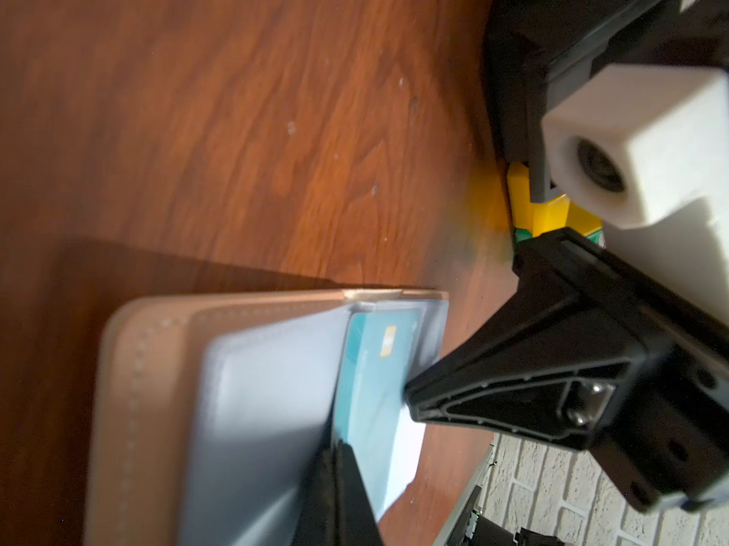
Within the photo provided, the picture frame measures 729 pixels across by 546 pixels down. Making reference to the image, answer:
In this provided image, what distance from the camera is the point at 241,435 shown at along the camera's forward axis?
0.208 feet

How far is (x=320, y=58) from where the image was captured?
2.81 inches

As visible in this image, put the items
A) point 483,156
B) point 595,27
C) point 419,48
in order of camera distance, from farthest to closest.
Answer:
point 483,156 → point 595,27 → point 419,48

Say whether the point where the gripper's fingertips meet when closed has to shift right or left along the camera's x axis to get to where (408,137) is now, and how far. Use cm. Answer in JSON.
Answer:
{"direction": "right", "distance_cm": 2.4}

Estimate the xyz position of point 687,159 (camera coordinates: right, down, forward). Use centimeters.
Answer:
(7.6, -2.5, 8.0)

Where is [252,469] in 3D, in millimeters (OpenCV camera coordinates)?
(-26, 43, 68)

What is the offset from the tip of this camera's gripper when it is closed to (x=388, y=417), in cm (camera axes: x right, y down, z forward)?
(1.8, 0.6, 3.8)

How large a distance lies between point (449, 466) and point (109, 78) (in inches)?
13.73

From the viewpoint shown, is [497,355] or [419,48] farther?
[497,355]

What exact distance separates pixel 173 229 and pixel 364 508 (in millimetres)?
67

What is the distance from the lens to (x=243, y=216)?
61 mm

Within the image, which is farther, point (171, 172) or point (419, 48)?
point (419, 48)

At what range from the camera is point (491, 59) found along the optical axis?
6.25 inches

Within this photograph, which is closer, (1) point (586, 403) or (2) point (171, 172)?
(2) point (171, 172)

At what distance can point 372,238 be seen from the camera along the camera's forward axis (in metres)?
0.104

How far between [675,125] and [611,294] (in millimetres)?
76

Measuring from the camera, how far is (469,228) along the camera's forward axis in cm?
20.0

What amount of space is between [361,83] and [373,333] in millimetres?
72

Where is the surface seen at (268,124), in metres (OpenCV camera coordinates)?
(-0.020, -0.029, 0.062)

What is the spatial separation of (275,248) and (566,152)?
0.281ft

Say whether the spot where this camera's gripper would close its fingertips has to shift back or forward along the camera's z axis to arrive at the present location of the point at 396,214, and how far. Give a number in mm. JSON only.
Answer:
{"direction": "forward", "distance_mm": 22}

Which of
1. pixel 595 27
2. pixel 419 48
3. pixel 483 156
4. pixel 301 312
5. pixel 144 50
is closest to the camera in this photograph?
pixel 144 50

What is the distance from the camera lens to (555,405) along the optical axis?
0.449 feet

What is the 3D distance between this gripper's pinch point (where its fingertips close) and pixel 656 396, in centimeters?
11.9

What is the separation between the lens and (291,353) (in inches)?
2.88

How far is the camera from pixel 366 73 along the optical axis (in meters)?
0.086

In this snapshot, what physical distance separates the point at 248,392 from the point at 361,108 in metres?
0.075
